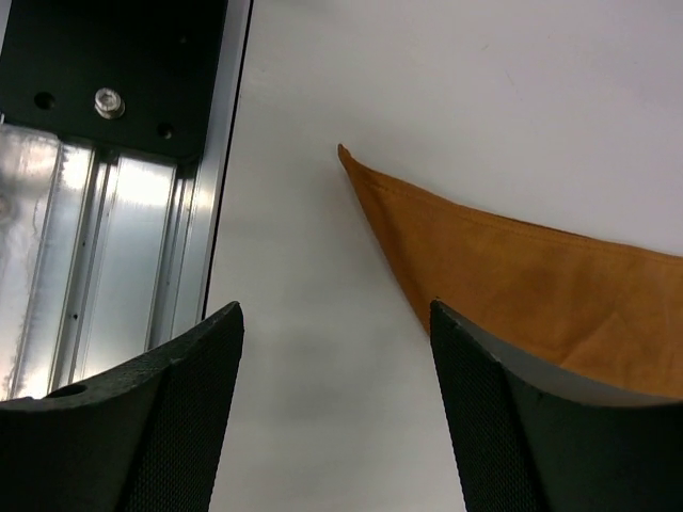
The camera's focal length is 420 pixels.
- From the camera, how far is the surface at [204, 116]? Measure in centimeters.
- Roughly 16.9 cm.
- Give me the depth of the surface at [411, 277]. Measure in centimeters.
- The surface at [411, 277] sits about 21.2 cm away.
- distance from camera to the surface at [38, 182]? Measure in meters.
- I'd estimate 0.153 m.
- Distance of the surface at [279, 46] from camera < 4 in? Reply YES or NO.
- NO
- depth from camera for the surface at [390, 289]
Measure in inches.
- That's 8.2 in.
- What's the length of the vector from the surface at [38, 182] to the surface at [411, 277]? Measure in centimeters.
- 16.4 cm or so.
